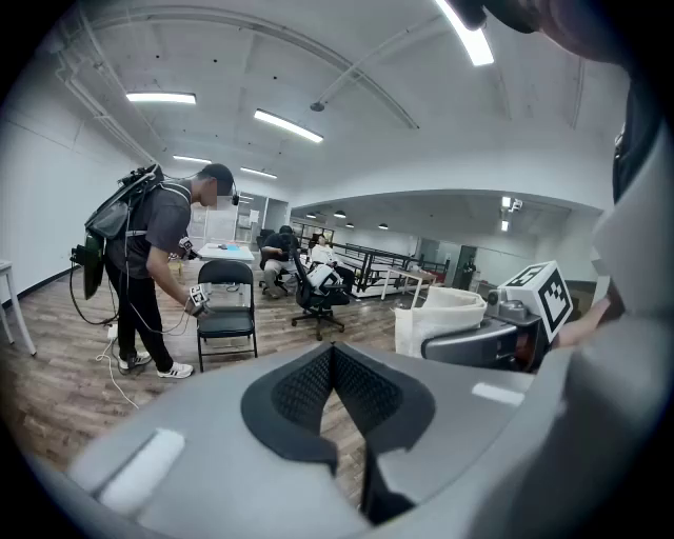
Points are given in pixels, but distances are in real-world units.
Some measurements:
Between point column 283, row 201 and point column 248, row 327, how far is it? approx. 6.039 m
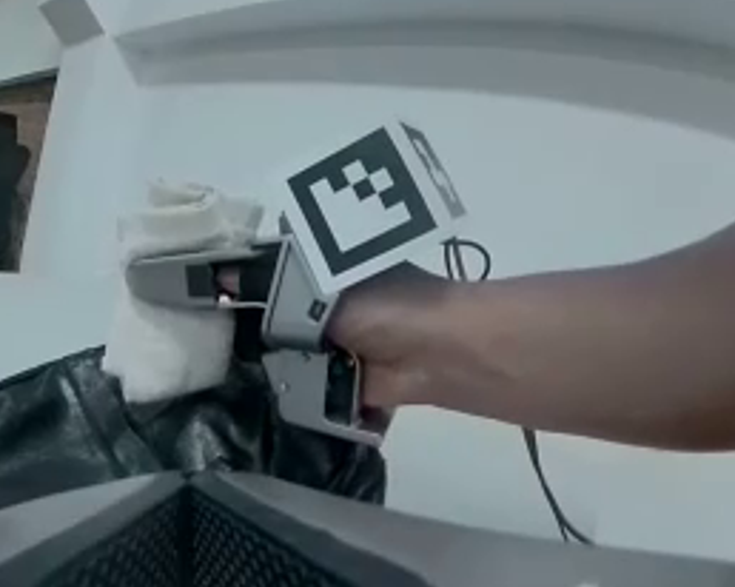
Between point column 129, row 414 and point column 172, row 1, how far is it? approx. 1.300 m
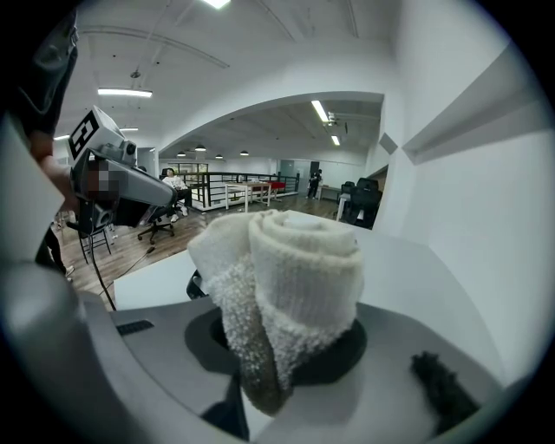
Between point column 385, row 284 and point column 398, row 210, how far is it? approx. 1.208 m
